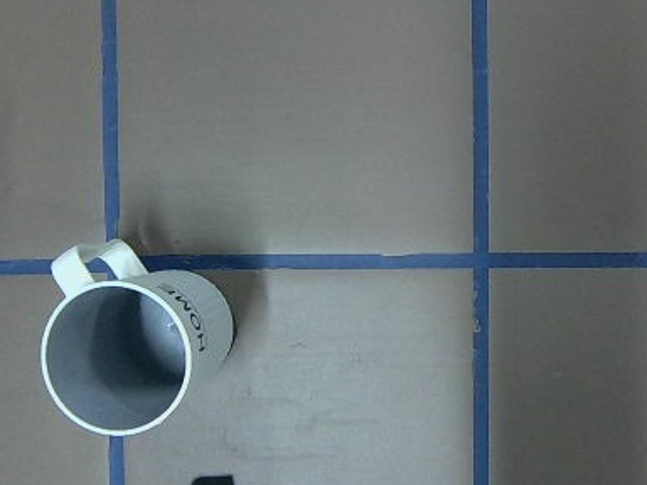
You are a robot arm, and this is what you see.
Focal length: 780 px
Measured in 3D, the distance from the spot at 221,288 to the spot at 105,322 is seven centimetres.
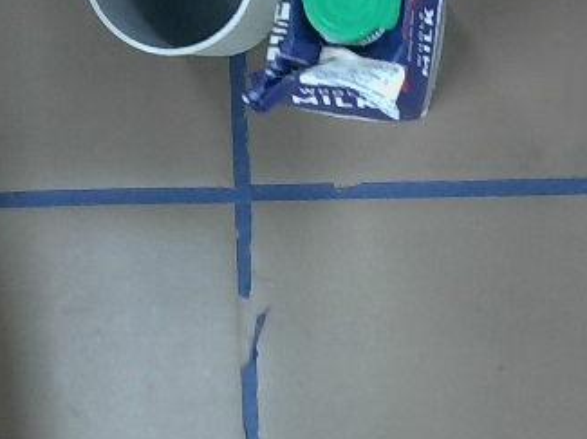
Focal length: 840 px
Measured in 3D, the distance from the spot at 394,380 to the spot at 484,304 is seven centimetres.
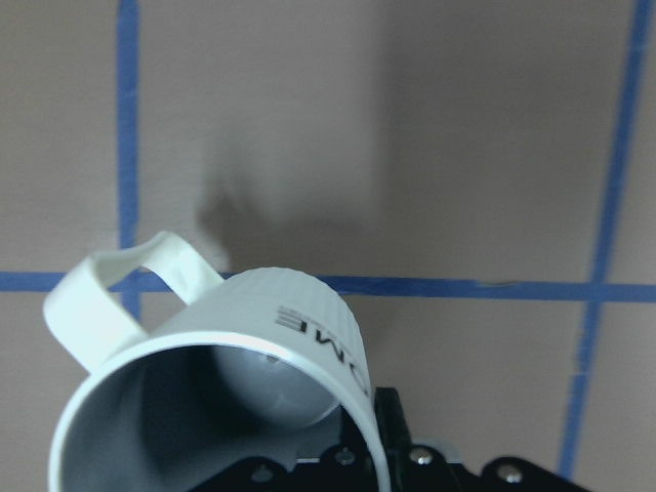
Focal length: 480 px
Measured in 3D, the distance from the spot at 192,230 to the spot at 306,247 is six centimetres.
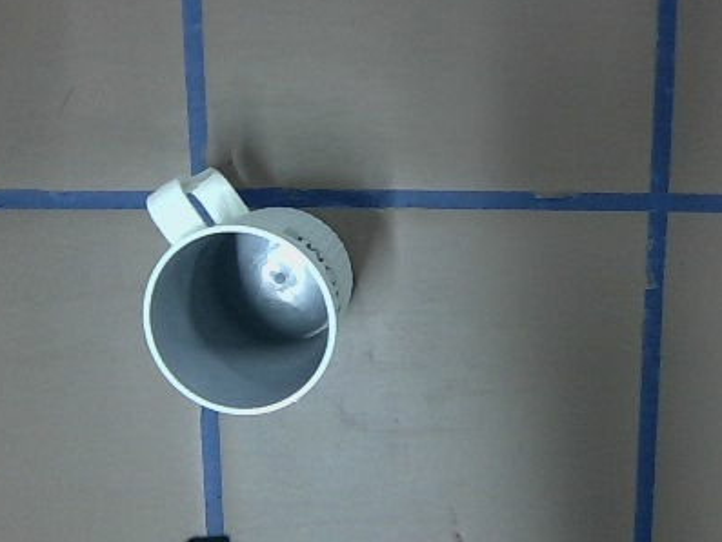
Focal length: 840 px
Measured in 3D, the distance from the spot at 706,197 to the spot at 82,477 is thirty-eight centimetres.
